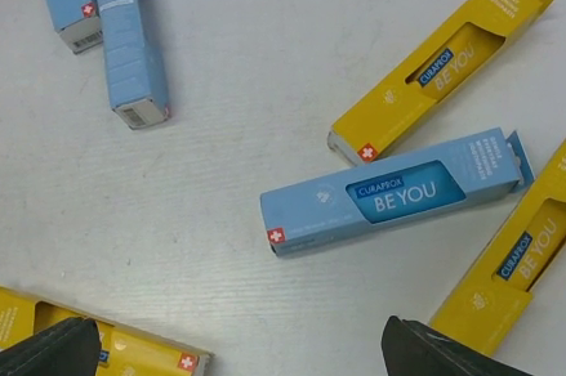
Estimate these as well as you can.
1. Is the light blue carton at column 473, row 169 too wide for a parallel gripper with a 30 mm stroke?
yes
2. To land on the yellow toothpaste carton at column 477, row 316, should the light blue carton at column 473, row 169 move up or down on screen?
down
